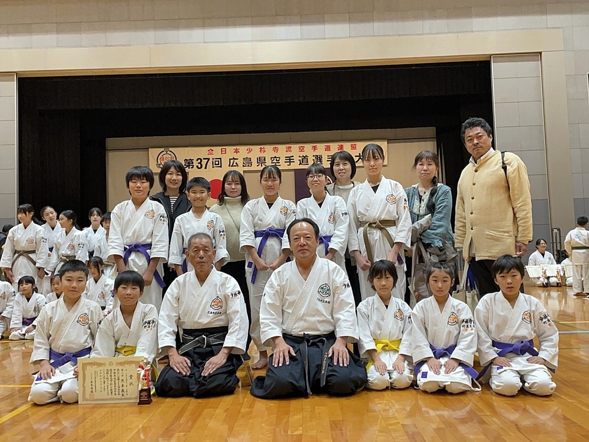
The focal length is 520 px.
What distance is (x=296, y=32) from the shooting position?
392 inches

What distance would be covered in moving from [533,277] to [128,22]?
921cm

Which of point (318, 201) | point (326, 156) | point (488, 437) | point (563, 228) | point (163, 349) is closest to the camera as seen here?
point (488, 437)

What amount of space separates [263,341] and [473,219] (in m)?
1.75

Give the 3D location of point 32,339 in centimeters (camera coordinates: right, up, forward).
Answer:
(-314, -141, 625)

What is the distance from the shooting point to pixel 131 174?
4.14m

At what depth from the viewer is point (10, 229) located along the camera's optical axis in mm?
7504

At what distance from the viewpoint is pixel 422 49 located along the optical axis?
9836mm

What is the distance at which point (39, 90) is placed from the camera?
10195 mm

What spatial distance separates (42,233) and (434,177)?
5.62 meters

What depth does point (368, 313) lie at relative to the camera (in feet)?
11.9

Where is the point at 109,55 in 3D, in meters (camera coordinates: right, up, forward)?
(-3.48, 3.12, 9.86)

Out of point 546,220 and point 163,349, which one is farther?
point 546,220

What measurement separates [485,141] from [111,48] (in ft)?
27.0

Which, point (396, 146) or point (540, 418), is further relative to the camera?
point (396, 146)

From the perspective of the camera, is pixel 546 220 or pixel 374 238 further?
pixel 546 220

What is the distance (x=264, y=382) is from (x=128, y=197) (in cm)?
977

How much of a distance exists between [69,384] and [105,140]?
9.84 m

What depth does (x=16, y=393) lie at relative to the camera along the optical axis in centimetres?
357

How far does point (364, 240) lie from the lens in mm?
4168

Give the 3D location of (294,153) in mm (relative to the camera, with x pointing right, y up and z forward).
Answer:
(7, 1542, 11969)

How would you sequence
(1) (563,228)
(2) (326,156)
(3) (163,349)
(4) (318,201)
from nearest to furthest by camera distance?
(3) (163,349)
(4) (318,201)
(1) (563,228)
(2) (326,156)

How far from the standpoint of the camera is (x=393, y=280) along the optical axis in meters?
3.60
